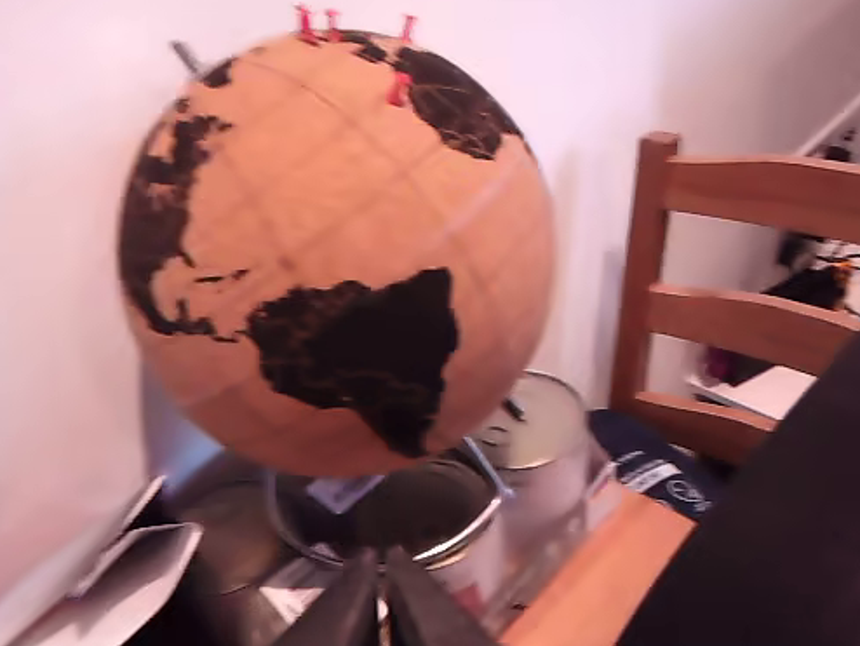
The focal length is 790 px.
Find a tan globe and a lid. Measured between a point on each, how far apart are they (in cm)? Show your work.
Tan globe: at (336, 248), depth ≈ 33.6 cm
Lid: at (535, 430), depth ≈ 54.9 cm
Offset across the image ≈ 16.2 cm
Depth offset = 54.9 − 33.6 = 21.3 cm
Distance = √(offset across the image² + depth offset²) = √(16.2² + 21.3²) = 26.8 cm
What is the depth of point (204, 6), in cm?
47.1
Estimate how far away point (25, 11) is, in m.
0.410
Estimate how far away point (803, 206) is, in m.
0.655
